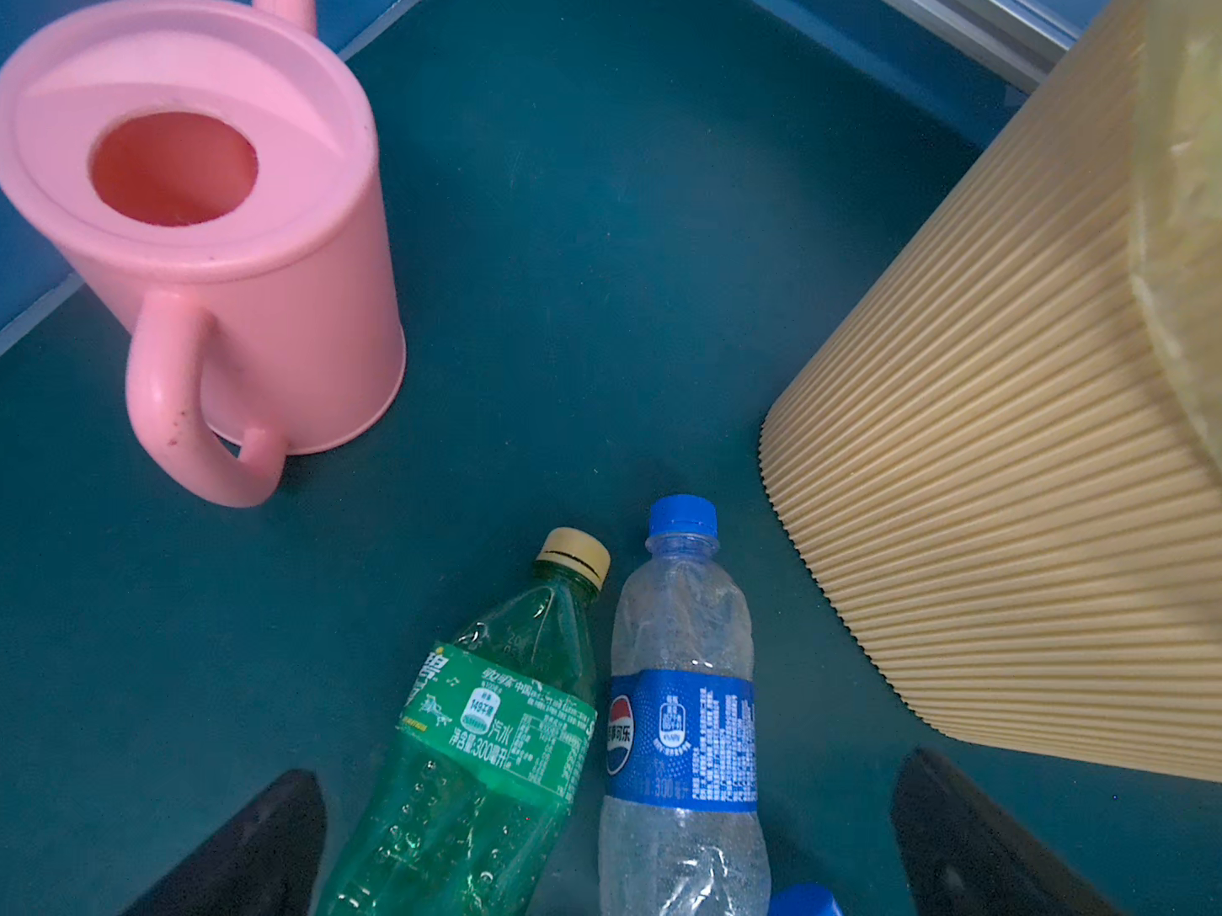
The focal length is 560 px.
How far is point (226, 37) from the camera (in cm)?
16.3
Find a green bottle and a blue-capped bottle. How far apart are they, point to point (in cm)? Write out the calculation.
Green bottle: pixel (461, 826), depth ~ 18.0 cm
Blue-capped bottle: pixel (680, 833), depth ~ 18.5 cm
Gap across the image ~ 7.1 cm
Depth gap = 18.5 - 18.0 = 0.5 cm
Straight-line distance = sqrt(gap across the image**2 + depth gap**2) = sqrt(7.1**2 + 0.5**2) = 7.1 cm
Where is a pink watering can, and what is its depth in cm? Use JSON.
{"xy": [181, 125], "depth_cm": 15.9}
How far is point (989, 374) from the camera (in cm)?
16.6
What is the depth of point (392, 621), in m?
0.23
